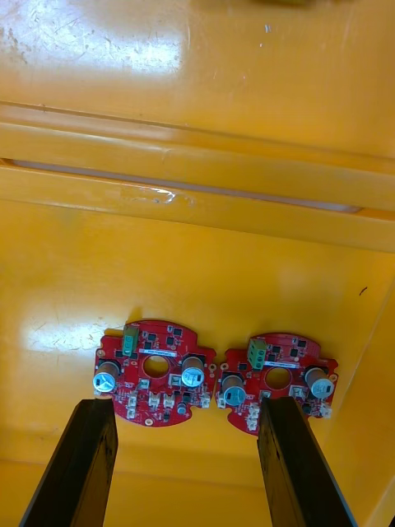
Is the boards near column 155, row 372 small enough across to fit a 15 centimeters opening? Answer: Yep.
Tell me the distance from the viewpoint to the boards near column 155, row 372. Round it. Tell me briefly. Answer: The boards near column 155, row 372 sits about 25 centimeters away.
